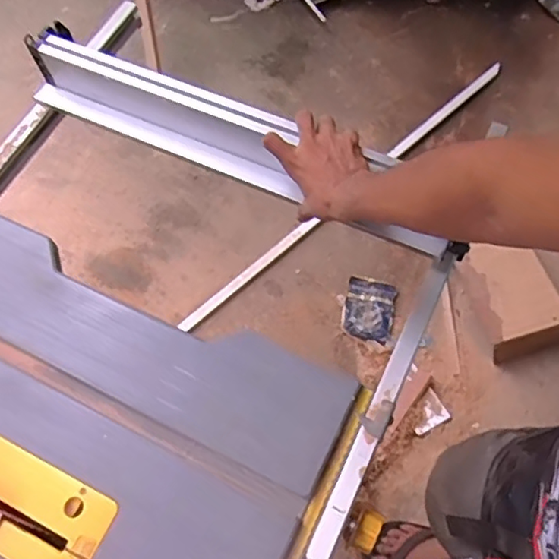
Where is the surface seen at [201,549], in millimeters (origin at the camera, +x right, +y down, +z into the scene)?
(-78, 269, 584)

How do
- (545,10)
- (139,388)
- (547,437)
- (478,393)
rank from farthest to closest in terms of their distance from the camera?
(545,10) > (478,393) > (139,388) > (547,437)

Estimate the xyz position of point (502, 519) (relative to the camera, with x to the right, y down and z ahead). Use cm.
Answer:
(22.5, 24.2, 59.1)

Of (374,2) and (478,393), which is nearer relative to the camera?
(478,393)

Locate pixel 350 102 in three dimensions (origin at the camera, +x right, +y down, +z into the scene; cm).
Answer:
(22.9, -56.9, 189.0)

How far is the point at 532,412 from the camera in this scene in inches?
53.47

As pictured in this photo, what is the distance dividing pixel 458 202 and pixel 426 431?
3.552 ft

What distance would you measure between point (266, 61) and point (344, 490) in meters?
1.681

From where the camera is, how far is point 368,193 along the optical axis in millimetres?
544

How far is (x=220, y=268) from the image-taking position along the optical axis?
1.677 m

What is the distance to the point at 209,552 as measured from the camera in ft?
1.912

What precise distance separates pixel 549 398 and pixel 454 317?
29.0 centimetres

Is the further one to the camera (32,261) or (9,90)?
(9,90)

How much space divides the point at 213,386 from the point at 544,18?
181.5 cm

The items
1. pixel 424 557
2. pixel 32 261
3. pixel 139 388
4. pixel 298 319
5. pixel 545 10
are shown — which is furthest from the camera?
pixel 545 10

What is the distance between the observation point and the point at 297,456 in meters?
0.618

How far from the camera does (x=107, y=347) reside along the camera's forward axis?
26.65 inches

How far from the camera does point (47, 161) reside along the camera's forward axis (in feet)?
5.894

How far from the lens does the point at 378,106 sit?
74.72 inches

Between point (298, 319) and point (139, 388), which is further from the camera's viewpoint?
point (298, 319)

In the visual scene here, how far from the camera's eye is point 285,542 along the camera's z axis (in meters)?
0.586

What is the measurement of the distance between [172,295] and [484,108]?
1103mm

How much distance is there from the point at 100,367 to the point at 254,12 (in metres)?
1.779
